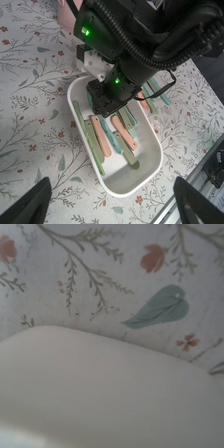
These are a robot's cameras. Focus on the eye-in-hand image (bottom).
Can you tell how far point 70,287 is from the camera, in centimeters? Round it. 7 centimeters or so.
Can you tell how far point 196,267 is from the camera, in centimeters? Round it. 7 centimeters or so.
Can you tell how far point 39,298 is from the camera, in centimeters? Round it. 7 centimeters or so.
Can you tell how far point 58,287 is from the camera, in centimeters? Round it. 7 centimeters or so.
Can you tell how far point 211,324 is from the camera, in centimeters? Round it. 8 centimeters or so.
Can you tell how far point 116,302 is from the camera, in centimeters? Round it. 7 centimeters or so.
